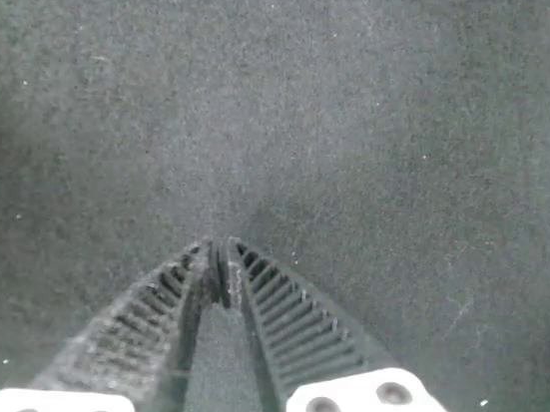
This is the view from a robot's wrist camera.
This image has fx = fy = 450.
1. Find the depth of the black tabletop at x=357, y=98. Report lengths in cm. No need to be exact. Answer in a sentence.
The distance between the lens and the black tabletop at x=357, y=98 is 15 centimetres.
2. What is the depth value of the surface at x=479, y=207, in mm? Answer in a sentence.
Measured from the camera, the surface at x=479, y=207 is 156 millimetres away.
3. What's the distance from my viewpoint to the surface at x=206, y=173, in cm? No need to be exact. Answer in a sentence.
The depth of the surface at x=206, y=173 is 15 centimetres.
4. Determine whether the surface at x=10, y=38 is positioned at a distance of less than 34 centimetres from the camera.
yes
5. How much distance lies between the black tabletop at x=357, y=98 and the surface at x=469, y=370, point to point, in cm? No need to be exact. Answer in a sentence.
The segment joining the black tabletop at x=357, y=98 and the surface at x=469, y=370 has a length of 10 centimetres.
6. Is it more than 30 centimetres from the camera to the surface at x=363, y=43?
no
